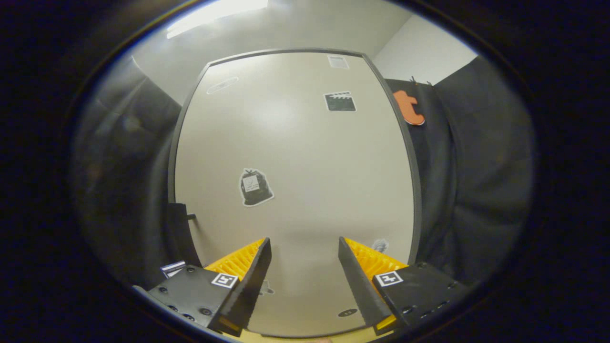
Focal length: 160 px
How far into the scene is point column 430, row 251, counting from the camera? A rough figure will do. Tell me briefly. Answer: The camera is 57 centimeters from point column 430, row 251.
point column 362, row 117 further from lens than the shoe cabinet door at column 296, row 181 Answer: Yes.
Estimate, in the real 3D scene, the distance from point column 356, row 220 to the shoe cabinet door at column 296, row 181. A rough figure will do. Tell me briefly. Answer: Just about 8 centimeters.
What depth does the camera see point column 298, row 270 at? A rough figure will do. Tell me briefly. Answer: Looks like 15 centimeters.
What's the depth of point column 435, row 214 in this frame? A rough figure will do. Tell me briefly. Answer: Maybe 58 centimeters.
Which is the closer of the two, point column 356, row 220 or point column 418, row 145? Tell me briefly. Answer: Going with point column 356, row 220.
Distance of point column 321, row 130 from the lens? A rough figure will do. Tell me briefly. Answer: Close to 18 centimeters.
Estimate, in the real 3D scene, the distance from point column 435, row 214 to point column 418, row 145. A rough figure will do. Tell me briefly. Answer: Best guess: 42 centimeters.
